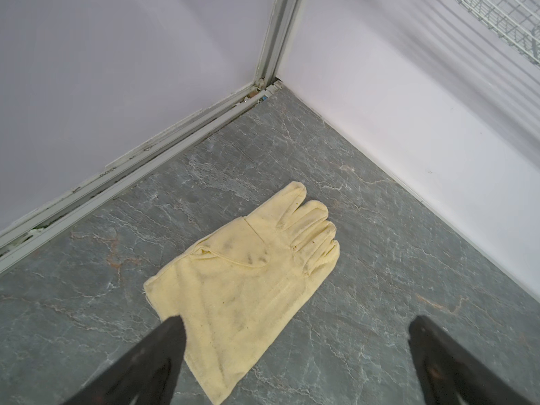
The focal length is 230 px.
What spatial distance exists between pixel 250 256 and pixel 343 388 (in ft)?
0.585

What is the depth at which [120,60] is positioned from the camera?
26.0 centimetres

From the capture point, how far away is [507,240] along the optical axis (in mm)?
436

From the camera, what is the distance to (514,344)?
36.4 centimetres

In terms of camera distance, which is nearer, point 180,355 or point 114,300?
point 180,355

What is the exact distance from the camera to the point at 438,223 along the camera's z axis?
44.5 centimetres

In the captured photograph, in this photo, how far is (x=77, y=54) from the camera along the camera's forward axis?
225 mm

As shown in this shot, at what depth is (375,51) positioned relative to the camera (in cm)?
39.1

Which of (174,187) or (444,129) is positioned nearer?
(174,187)

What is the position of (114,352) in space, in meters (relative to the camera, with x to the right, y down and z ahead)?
(-0.139, 0.127, 0.225)

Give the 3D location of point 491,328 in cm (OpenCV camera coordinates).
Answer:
(38.3, 20.3, 36.5)

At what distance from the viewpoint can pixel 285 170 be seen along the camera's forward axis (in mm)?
386

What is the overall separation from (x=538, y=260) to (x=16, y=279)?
804 mm

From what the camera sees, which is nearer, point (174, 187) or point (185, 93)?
point (174, 187)

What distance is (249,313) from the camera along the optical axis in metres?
0.267

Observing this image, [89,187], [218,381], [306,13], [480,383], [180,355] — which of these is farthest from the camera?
[306,13]

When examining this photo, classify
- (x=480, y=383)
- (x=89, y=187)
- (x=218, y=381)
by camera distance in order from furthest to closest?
(x=89, y=187), (x=218, y=381), (x=480, y=383)

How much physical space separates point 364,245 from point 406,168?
220mm

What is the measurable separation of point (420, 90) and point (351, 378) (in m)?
0.434

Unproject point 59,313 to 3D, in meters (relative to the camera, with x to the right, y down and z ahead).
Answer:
(-0.188, 0.093, 0.228)

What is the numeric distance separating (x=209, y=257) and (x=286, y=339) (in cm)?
12.6

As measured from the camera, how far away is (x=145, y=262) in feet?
0.870

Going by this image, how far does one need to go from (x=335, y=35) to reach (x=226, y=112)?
241mm
